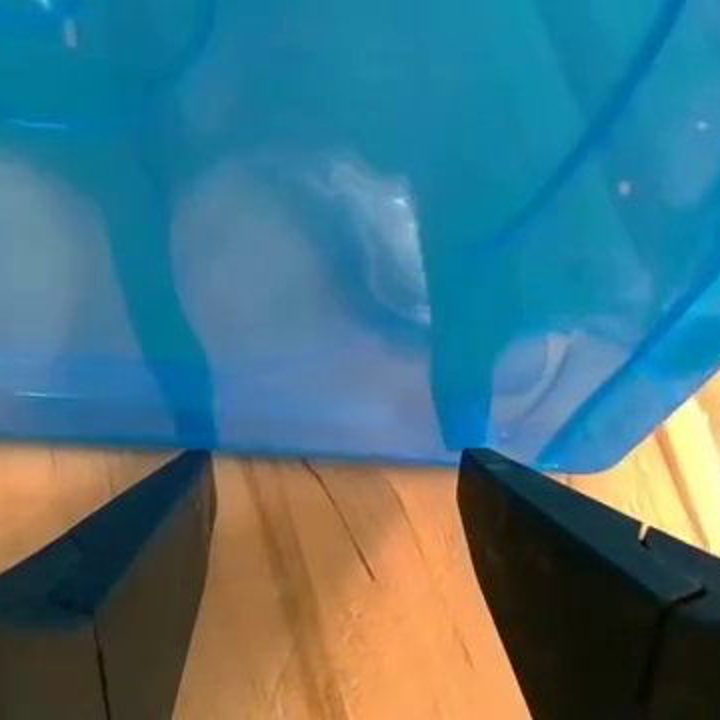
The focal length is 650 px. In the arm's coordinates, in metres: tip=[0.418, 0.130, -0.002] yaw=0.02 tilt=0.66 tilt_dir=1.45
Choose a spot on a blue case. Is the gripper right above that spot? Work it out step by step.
Blue case: pixel (375, 229)
Spot straight below the gripper: (339, 475)
Gap right in the picture: about -0.004 m
Gap up in the picture: about 0.023 m
Picture right, in the arm's axes = (cos(yaw), sin(yaw)) = (cos(0.02), sin(0.02)) = (1.000, 0.020)
Picture up, in the arm's axes = (-sin(yaw), cos(yaw)) = (-0.020, 1.000)
Move = gap right * picture right + gap up * picture up = -0.004 * (1.000, 0.020) + 0.023 * (-0.020, 1.000) = (-0.004, 0.023) m
New position = tip + move = (0.418, 0.130) + (-0.004, 0.023) = (0.414, 0.153) m
Distance to move = sqrt((-0.004)^2 + 0.023^2) = 0.023 m
Lined up (within 0.02 m)? 0.023 >= 0.02, so no
